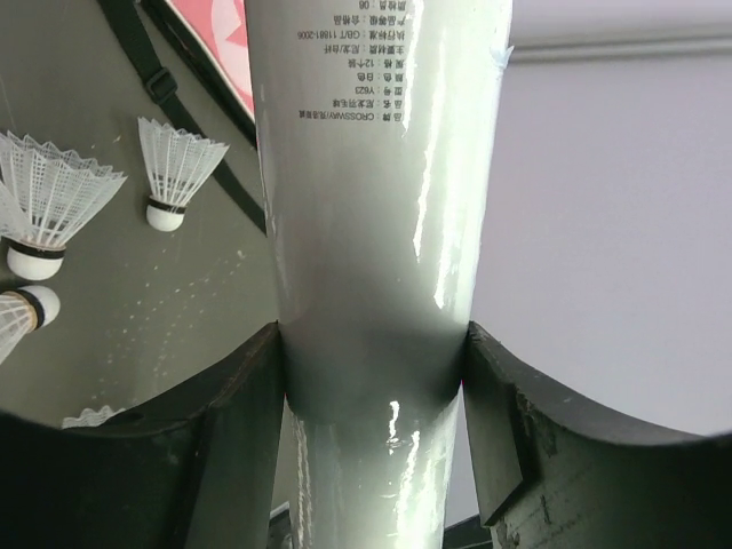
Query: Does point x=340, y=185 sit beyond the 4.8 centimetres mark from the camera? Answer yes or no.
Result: yes
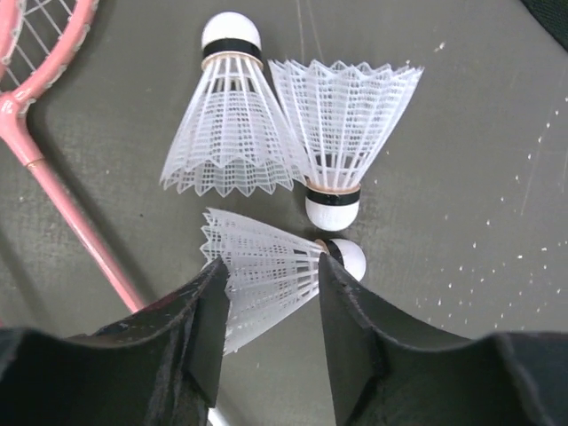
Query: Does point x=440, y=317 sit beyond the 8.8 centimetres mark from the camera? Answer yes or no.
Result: yes
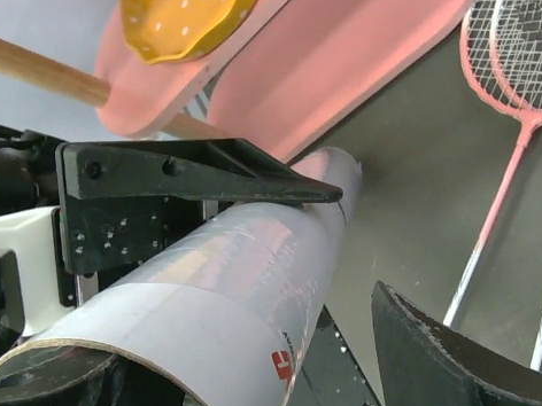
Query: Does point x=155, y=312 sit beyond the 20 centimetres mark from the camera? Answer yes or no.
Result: no
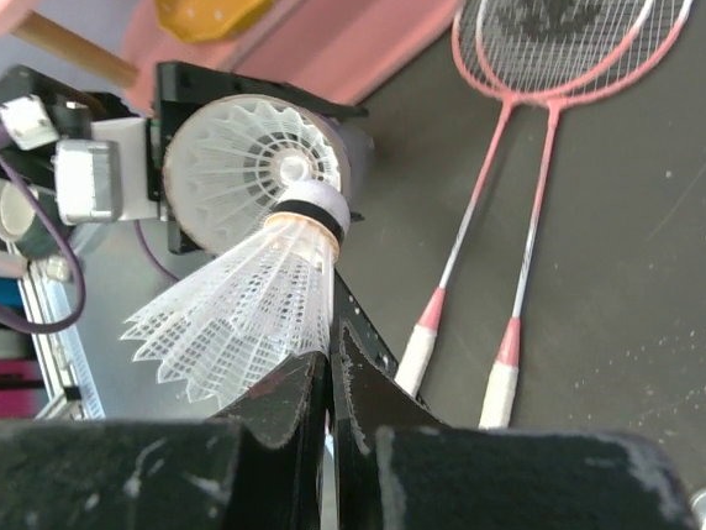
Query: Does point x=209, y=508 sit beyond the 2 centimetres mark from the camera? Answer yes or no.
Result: yes
